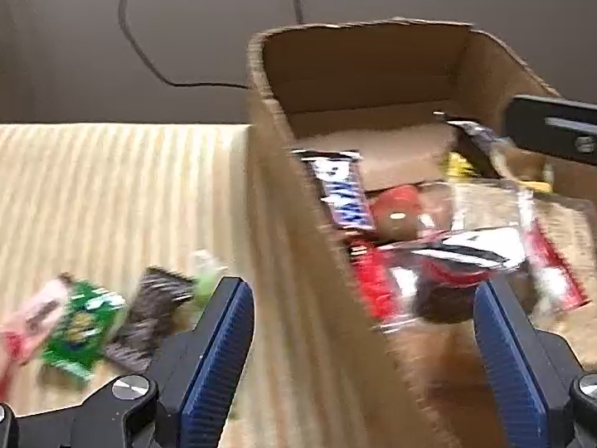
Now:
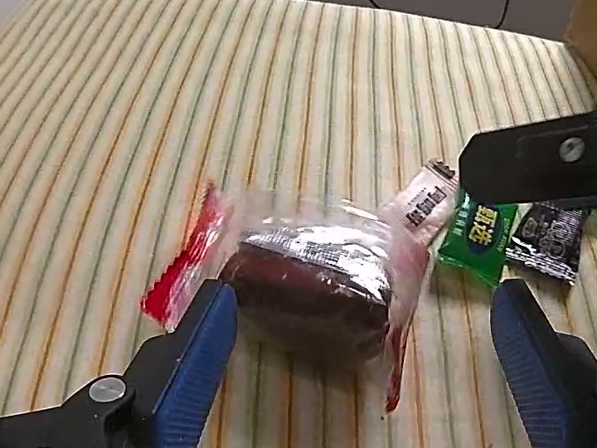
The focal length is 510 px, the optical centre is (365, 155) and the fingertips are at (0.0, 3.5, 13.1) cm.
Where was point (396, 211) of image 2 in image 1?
[18, 318]
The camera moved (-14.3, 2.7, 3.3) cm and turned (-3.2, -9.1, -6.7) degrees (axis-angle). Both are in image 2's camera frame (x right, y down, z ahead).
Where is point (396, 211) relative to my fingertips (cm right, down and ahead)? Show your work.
Match in image 1: (18, 318)
Lens distortion: too large to triangulate
Depth ≈ 17.8 cm
Right of the camera = (x - centre x) · depth / focal length = (396 - 365) · 17.8 / 510 = 1.1 cm
Down from the camera = (y - centre y) · depth / focal length = (211 - 155) · 17.8 / 510 = 2.0 cm
From the fingertips = (right, down, depth) - fingertips = (1.1, 2.0, 17.8) - (0.0, 3.5, 13.1) = (1.1, -1.5, 4.7) cm
Between the fingers? no
